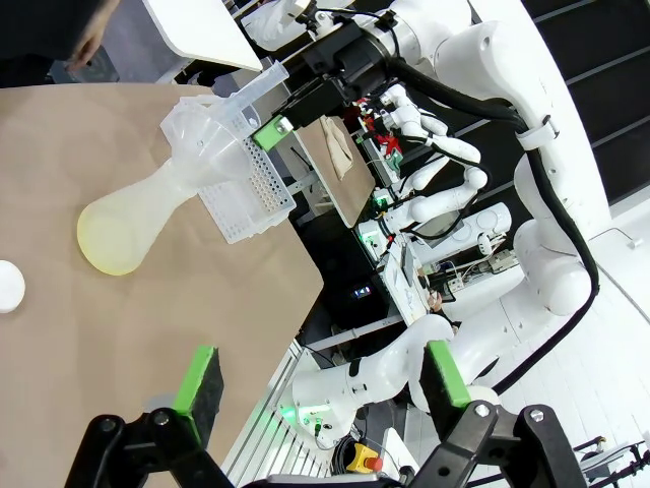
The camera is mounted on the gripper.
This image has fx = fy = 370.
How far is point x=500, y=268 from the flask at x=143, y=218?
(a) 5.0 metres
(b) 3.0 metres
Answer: a
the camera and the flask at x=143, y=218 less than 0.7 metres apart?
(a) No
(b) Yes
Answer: b
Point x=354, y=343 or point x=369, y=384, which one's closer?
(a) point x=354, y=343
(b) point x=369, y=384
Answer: b
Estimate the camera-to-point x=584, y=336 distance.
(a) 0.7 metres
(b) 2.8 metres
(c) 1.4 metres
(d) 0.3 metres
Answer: b
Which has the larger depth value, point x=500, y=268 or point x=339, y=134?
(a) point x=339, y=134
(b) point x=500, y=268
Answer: b
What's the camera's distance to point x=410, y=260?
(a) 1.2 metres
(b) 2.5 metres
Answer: b
